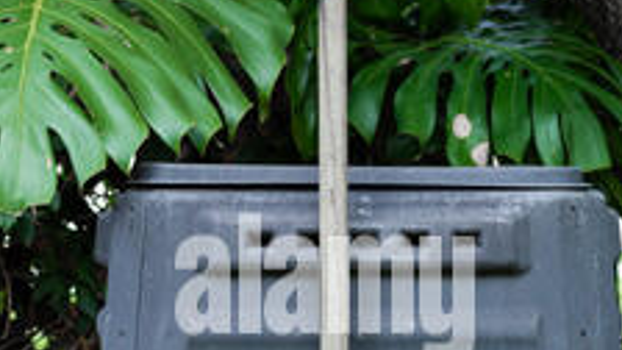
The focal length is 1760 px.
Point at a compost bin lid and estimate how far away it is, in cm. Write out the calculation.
Pixel: (359, 176)
Opposite edges: (137, 170), (587, 181)
Apparent span = sqrt((587 - 137)**2 + (181 - 170)**2) = 450 px
Real span ~ 55.4 cm
Depth = focal length * real span / apparent span = 1760 * 55.4 / 450 = 216.7 cm
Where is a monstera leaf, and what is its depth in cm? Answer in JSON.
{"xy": [509, 95], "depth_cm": 242.6}
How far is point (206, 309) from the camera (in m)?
2.14
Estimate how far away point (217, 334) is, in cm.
214.1
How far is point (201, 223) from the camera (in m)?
2.14
